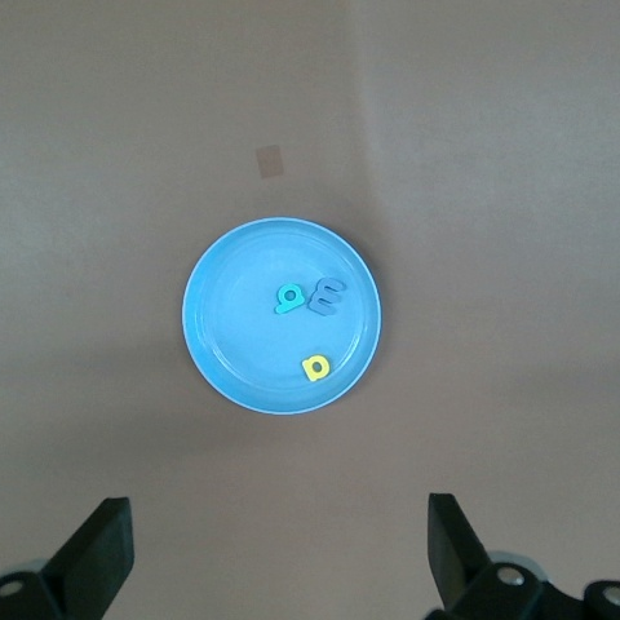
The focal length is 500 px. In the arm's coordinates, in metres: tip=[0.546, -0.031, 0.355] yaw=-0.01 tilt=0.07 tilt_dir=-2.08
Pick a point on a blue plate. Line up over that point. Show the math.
Blue plate: at (256, 351)
Going straight down, the gripper lands at: (315, 325)
Gap right in the image ≈ -0.063 m
Gap up in the image ≈ -0.028 m
Image right, in the arm's axes = (cos(yaw), sin(yaw)) = (cos(-0.01), sin(-0.01)) = (1.000, -0.010)
Image up, in the arm's axes = (-sin(yaw), cos(yaw)) = (0.010, 1.000)
Move = gap right × image right + gap up × image up = -0.063 × (1.000, -0.010) + (-0.028) × (0.010, 1.000) = (-0.063, -0.027) m
Goal = tip + move = (0.546, -0.031) + (-0.063, -0.027) = (0.483, -0.058) m
Distance to move = √((-0.063)² + (-0.027)²) = 0.069 m
Lined up to begin with (within 0.02 m)? 0.069 ≥ 0.02, so no
